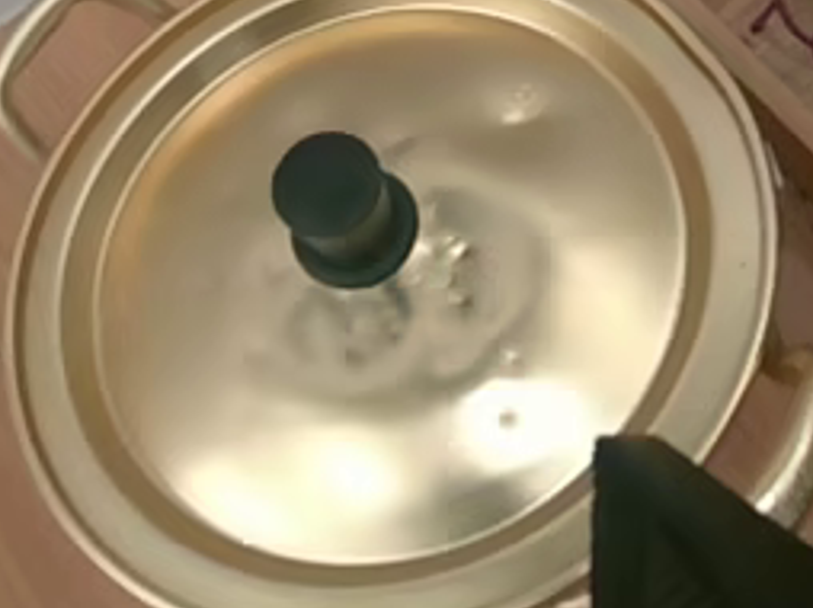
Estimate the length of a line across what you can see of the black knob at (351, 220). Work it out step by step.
Physical size ≈ 3.4 cm
Edge pixels: (310, 138), (380, 279)
Apparent size = √((380 - 310)² + (279 - 138)²) = 157 px
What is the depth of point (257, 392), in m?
0.261
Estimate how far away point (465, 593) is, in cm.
22.6
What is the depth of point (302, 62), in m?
0.302
